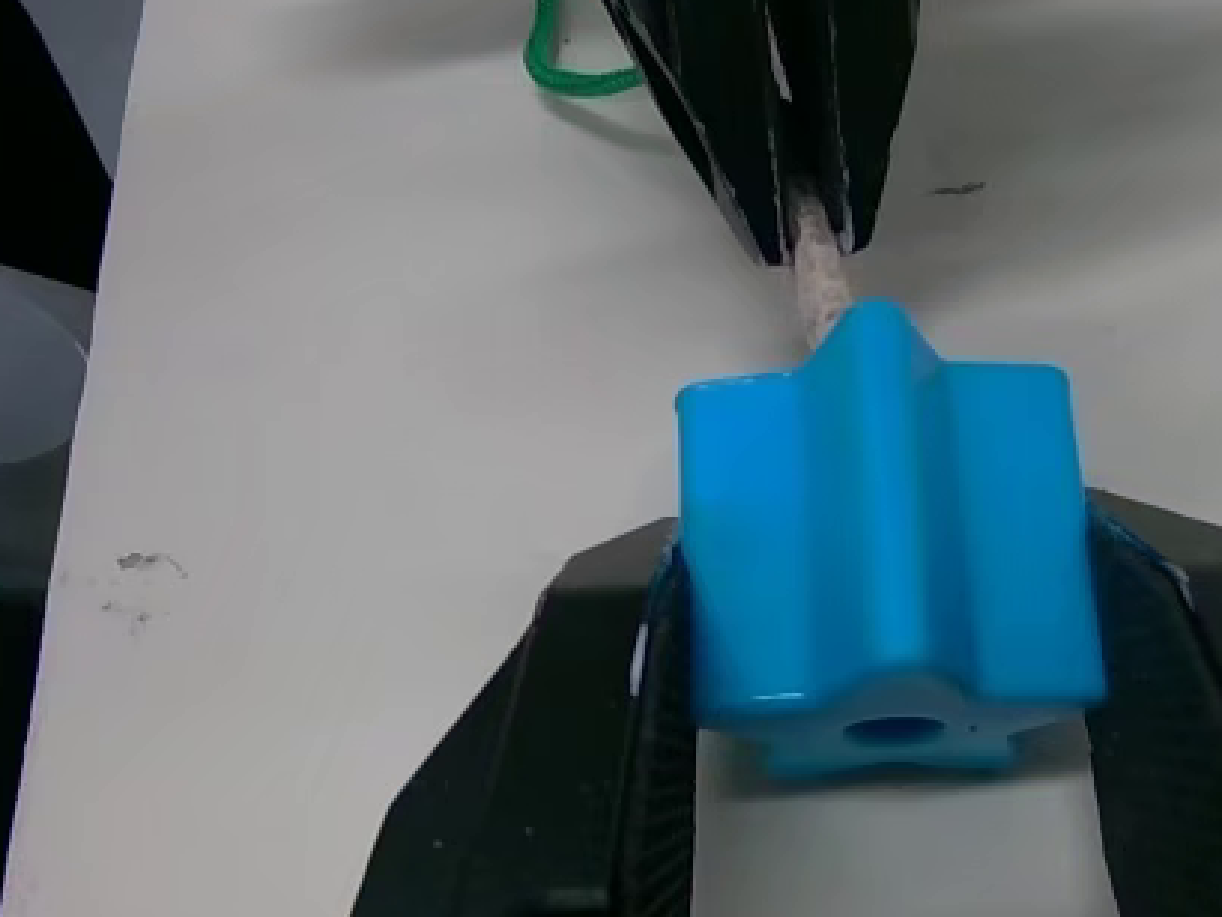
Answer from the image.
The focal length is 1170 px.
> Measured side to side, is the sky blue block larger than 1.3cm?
Yes.
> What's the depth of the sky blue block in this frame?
Approximately 7.6cm.
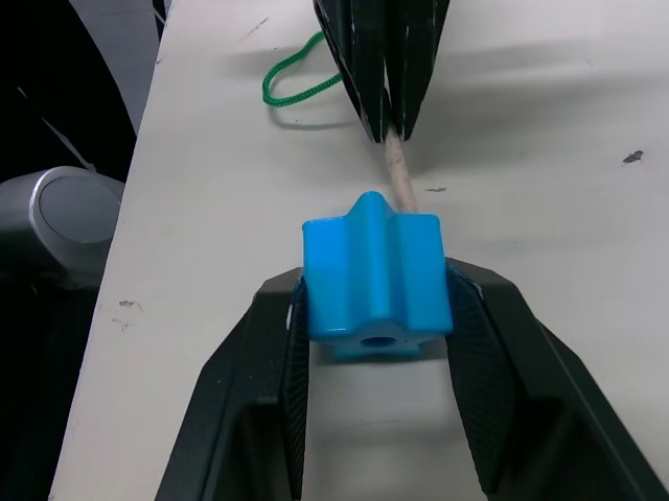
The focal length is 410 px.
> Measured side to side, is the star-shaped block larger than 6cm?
No.
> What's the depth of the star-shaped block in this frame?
Approximately 7.7cm.
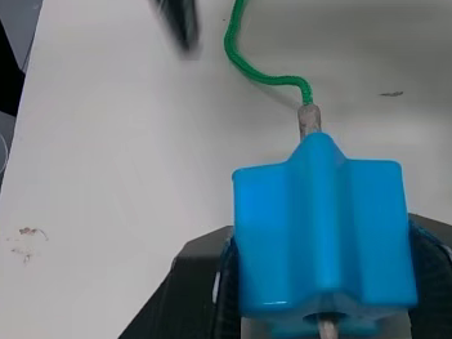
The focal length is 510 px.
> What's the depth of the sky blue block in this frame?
Approximately 7.9cm.
